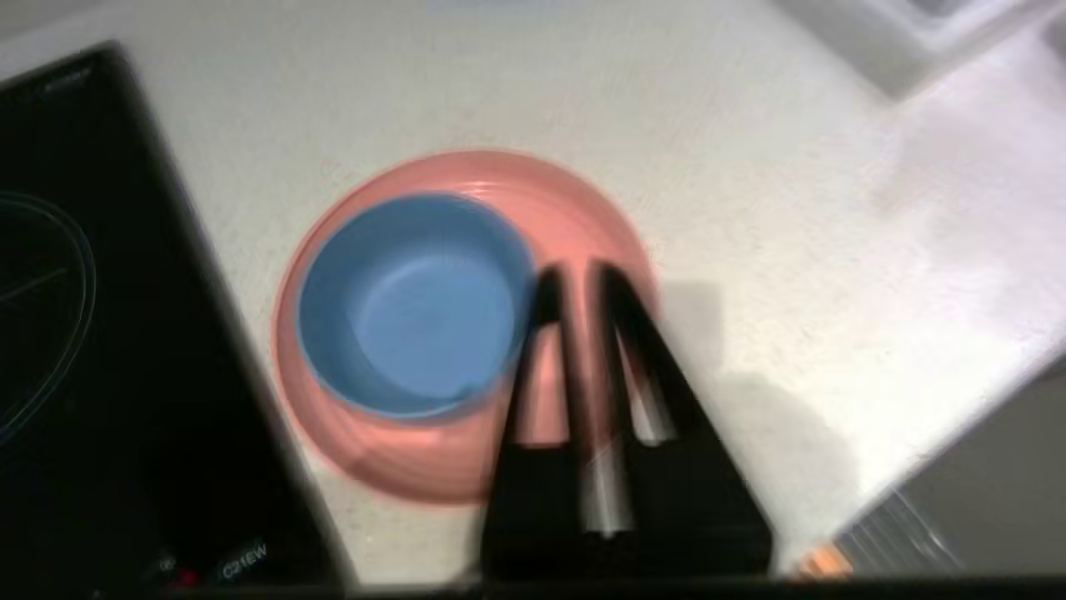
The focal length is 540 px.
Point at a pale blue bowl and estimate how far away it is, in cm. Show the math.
Location: (411, 304)
Endpoints: (374, 413), (454, 195)
Size in pixels = √((454 − 374)² + (413 − 195)²) = 232 px
Real size ≈ 12.4 cm
Distance from the camera = focal length × real size / size in pixels = 540 × 12.4 / 232 = 28.9 cm
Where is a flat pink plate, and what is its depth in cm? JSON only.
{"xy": [575, 217], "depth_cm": 32.7}
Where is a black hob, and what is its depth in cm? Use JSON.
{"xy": [84, 333], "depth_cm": 30.4}
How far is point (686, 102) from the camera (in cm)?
36.0
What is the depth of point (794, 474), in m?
0.267
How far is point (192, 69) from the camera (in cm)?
38.9
